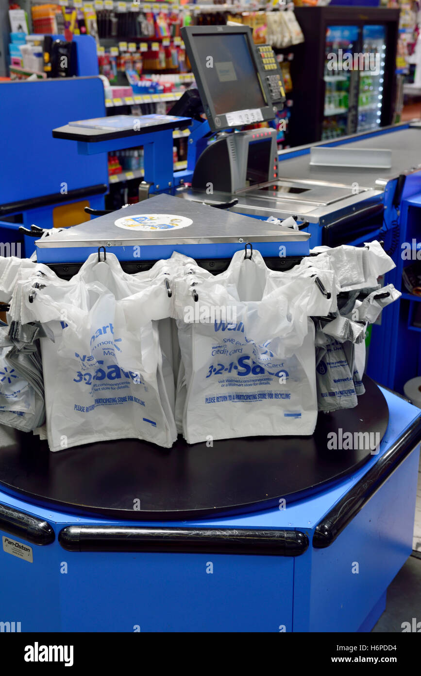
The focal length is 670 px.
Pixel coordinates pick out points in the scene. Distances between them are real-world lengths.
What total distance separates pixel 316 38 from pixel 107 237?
625 centimetres

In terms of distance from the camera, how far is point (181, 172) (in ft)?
11.3

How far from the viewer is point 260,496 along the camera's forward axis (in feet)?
5.42

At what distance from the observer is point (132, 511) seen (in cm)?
160

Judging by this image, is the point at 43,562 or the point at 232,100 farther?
the point at 232,100

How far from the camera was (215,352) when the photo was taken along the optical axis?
5.68 feet

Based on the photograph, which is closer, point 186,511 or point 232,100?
point 186,511

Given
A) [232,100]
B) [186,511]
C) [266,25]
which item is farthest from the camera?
[266,25]

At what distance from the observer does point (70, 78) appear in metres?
4.09

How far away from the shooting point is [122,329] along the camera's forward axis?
1665mm

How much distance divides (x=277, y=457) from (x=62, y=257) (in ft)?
2.54

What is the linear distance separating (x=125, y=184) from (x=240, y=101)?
336 centimetres

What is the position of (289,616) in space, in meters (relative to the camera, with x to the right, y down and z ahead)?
(0.20, 0.69, 1.66)

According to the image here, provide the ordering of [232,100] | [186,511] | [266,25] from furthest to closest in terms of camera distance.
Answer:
[266,25] > [232,100] > [186,511]

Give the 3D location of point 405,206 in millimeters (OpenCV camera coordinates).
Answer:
(1014, -680, 3455)

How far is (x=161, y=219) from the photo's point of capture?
6.39 ft

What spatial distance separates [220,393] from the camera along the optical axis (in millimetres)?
1787

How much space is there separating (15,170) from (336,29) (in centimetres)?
517

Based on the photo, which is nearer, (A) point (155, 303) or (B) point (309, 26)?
(A) point (155, 303)

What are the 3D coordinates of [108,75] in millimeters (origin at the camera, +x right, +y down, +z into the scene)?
(-878, -2259, 5727)

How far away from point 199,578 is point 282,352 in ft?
1.94

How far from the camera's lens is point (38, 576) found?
166 cm

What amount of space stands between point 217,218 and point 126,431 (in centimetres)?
68
